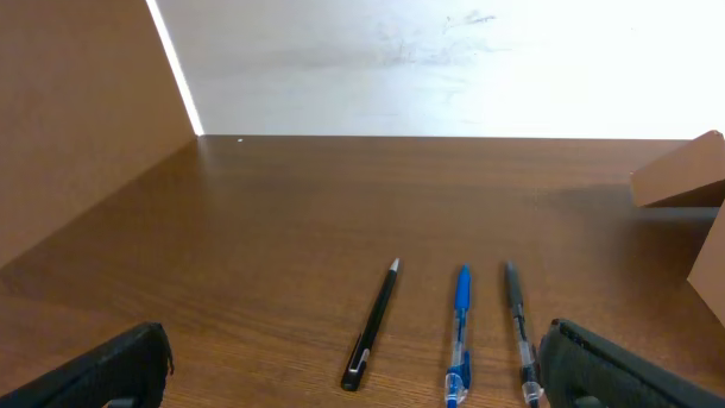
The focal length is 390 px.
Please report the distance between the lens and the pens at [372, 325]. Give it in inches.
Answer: 12.3 inches
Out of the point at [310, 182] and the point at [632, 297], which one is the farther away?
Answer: The point at [310, 182]
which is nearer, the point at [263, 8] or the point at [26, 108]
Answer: The point at [26, 108]
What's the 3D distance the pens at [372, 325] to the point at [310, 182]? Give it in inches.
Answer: 10.7 inches
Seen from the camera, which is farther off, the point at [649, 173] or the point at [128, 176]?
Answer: The point at [128, 176]
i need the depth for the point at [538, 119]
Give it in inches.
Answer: 22.3 inches
